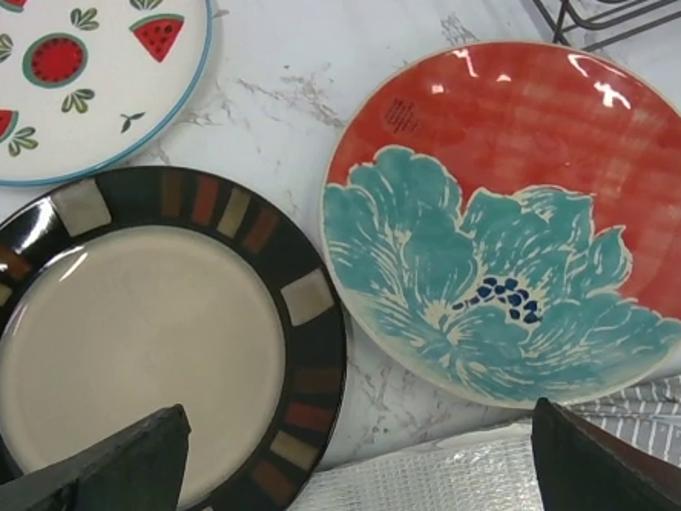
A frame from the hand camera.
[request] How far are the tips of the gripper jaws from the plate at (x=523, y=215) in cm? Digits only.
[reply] 23.1
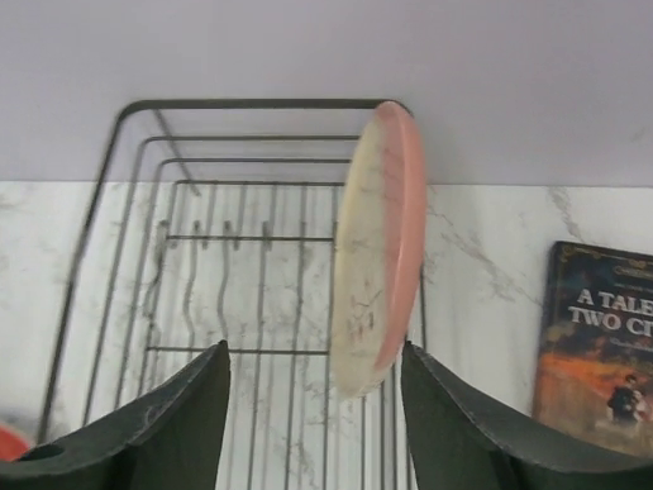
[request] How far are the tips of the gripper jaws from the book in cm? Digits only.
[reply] 37.9
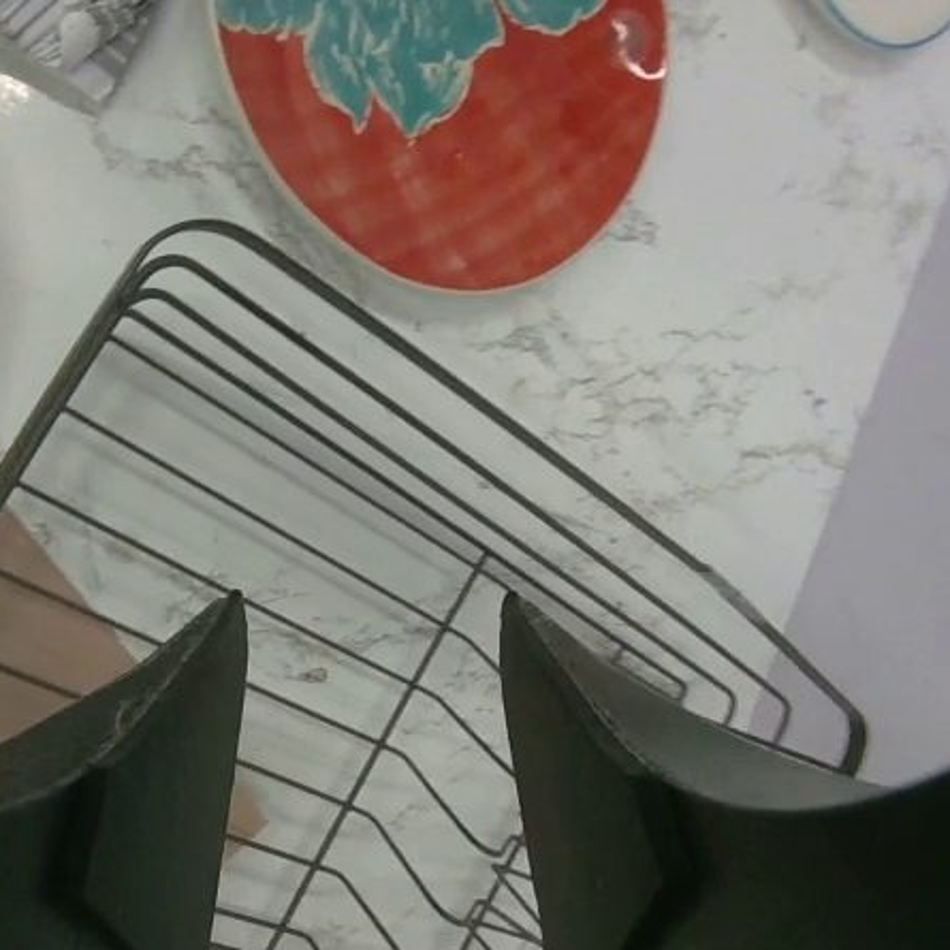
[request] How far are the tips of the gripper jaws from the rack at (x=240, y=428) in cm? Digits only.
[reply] 21.2
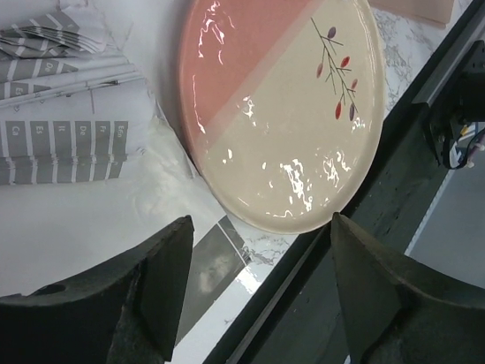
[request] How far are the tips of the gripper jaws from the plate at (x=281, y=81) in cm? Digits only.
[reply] 13.1
